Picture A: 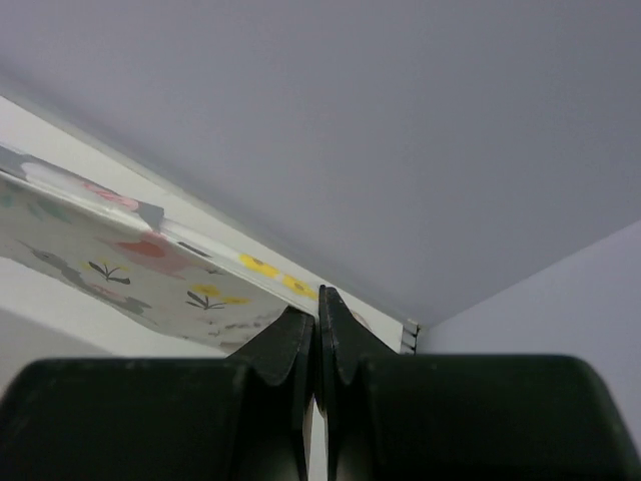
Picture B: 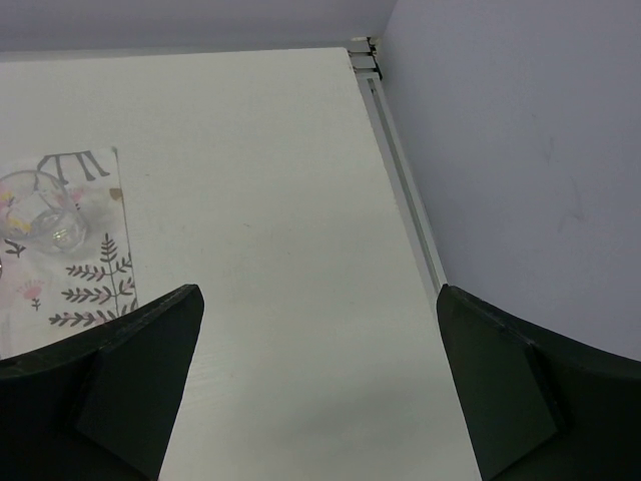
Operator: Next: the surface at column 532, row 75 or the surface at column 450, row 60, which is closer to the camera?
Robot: Going with the surface at column 532, row 75.
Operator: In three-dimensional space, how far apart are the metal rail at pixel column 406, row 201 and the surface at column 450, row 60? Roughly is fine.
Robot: I'd say 17 cm.
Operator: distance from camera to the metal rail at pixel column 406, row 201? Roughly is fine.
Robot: That's 49 cm.
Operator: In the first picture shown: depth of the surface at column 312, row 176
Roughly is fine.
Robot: 59 cm from the camera.
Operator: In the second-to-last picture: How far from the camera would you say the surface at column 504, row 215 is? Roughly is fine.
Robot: The depth is 55 cm.
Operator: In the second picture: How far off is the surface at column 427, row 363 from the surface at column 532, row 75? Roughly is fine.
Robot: About 29 cm.
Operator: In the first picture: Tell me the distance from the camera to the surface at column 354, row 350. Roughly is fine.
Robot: Somewhere near 8 cm.
